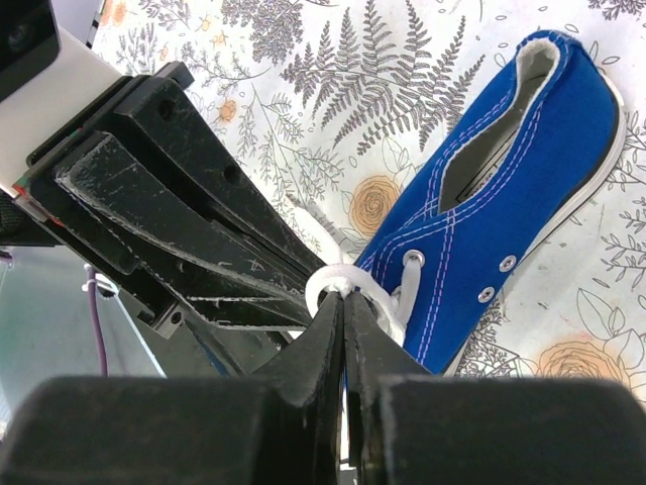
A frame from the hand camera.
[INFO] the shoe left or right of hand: right
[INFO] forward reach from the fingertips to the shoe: 5.7 centimeters
